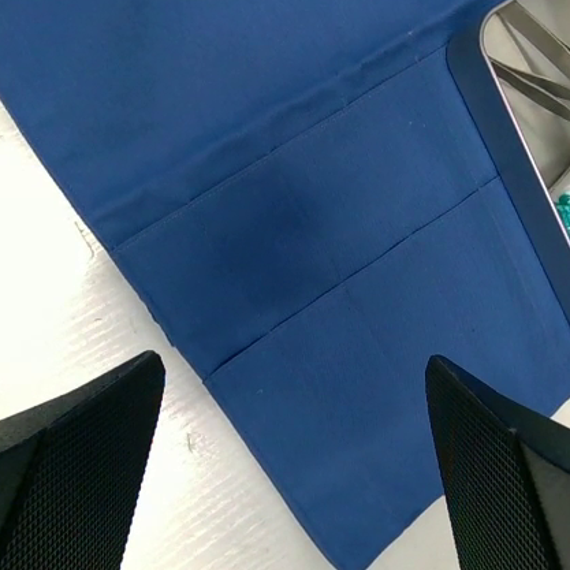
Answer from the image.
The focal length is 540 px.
Quick one: lateral offset from the jaws to the cloth near (259, 133)? (Unit: millimetres) Roughly is fine. Answer in JSON. Count left as positive.

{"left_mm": 19}

Report the depth value at the cloth near (259, 133). (Unit: millimetres) Roughly is fine. Answer in JSON.

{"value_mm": 227}

